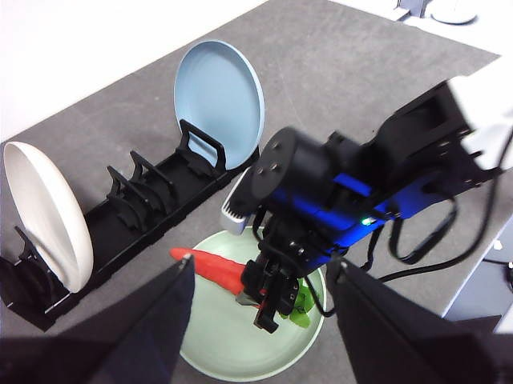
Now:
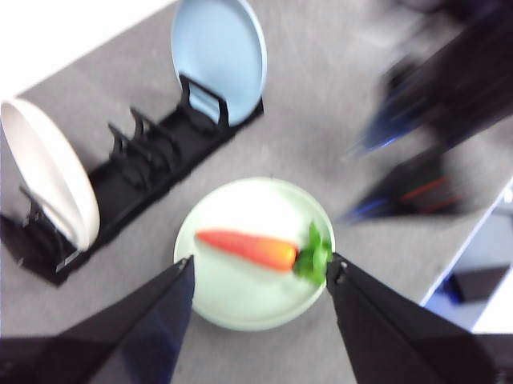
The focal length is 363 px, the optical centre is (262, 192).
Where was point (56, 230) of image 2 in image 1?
[48, 270]
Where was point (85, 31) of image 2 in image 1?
[91, 76]
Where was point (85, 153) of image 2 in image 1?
[83, 193]
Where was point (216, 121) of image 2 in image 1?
[213, 166]
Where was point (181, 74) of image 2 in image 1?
[182, 120]
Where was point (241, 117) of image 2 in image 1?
[238, 162]
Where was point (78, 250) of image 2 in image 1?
[69, 291]
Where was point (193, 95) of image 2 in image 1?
[192, 141]
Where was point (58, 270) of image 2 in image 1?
[46, 312]
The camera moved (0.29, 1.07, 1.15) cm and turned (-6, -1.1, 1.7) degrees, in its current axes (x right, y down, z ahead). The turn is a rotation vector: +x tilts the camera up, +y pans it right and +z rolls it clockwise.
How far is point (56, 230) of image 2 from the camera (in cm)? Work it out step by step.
In image 1: (48, 270)
Lens distortion: small
With the camera's turn undone = (48, 270) rotated by (6, 1.1, -1.7) degrees = (63, 236)
Disparity in x = 63 - 56 = 7 px, too small to triangulate
Estimated depth ≈ 50.5 cm
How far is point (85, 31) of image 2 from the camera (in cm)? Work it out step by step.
In image 1: (91, 76)
Lens distortion: small
With the camera's turn undone = (91, 76) rotated by (6, 1.1, -1.7) degrees = (89, 39)
Disparity in y = 39 - 31 = 8 px, too small to triangulate
Estimated depth ≈ 76.1 cm
